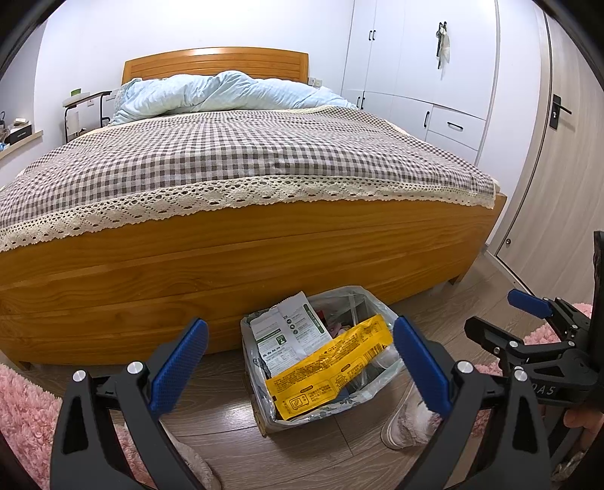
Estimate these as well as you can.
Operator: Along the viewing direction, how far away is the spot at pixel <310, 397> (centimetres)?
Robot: 29.2
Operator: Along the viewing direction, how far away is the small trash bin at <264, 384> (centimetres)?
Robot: 30.0
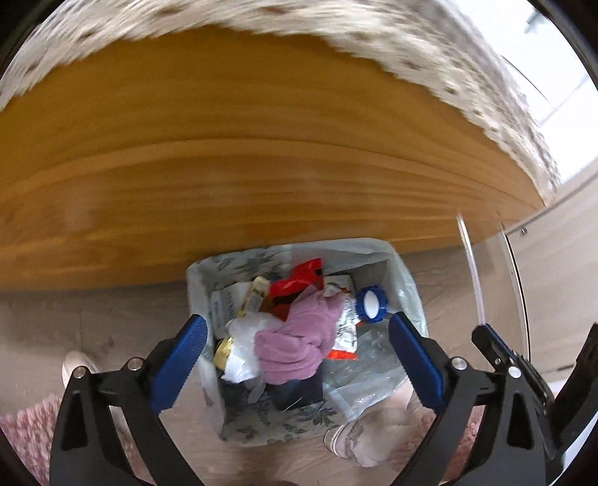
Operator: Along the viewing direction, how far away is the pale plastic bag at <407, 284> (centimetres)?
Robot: 27.5
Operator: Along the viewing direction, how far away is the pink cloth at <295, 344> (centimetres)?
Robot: 18.9
